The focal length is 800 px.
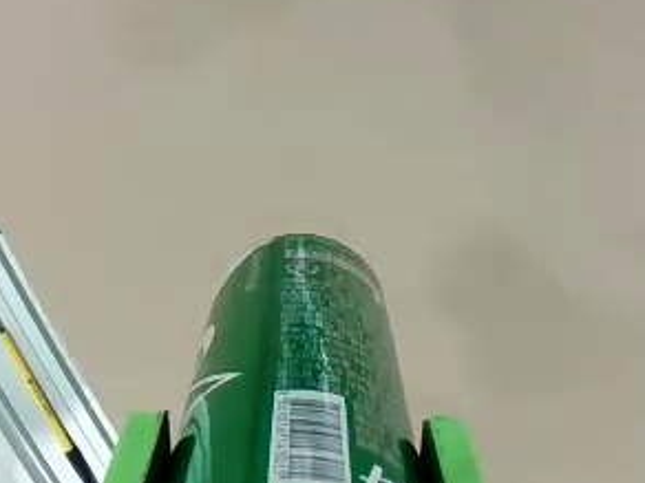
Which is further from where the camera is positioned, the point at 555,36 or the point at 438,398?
the point at 438,398

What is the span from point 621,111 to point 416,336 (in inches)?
7.29

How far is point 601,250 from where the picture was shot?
1.551ft

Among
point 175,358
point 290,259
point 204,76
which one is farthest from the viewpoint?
point 175,358

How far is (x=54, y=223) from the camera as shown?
0.432 m

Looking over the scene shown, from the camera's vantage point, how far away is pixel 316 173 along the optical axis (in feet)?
1.455

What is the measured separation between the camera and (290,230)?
449 millimetres

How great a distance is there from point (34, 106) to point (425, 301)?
252mm

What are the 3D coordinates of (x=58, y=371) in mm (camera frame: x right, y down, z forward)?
(-205, 102, 592)

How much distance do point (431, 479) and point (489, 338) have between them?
347mm

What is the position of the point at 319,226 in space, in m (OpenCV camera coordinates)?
(-0.002, -0.009, 0.450)

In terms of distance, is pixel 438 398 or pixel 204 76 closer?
pixel 204 76

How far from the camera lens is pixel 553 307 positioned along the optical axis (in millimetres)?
478

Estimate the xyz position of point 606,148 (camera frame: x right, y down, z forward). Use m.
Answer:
(0.172, -0.056, 0.459)

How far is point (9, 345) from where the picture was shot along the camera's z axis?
58.1cm

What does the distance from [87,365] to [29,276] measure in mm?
63

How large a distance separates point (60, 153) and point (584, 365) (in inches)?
13.60

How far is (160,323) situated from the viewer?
0.452 m

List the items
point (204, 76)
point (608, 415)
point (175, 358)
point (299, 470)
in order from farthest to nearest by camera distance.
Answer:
point (608, 415) > point (175, 358) > point (204, 76) > point (299, 470)

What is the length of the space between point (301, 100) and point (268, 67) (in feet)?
0.085

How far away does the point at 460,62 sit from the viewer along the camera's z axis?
0.439 m

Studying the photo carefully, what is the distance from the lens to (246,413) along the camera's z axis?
13.8 centimetres
